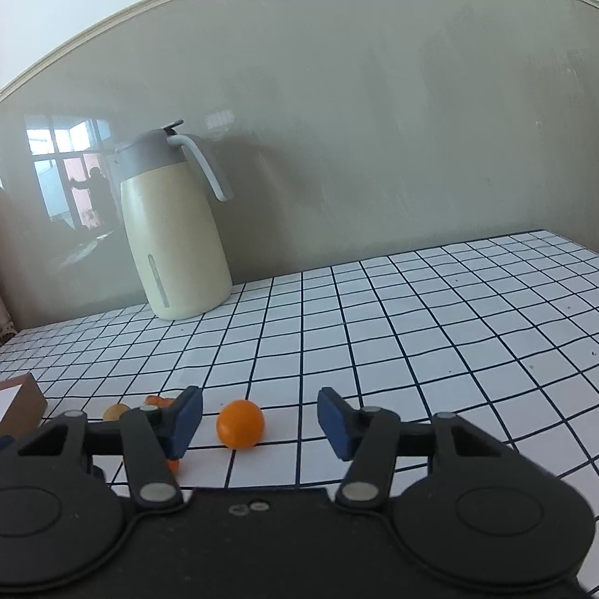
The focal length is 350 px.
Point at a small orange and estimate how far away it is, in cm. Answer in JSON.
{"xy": [239, 423], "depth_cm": 22.7}
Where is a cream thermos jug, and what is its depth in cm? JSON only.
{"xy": [170, 223], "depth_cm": 44.3}
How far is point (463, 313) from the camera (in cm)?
31.9
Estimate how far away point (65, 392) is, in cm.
37.1
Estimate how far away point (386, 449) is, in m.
0.071
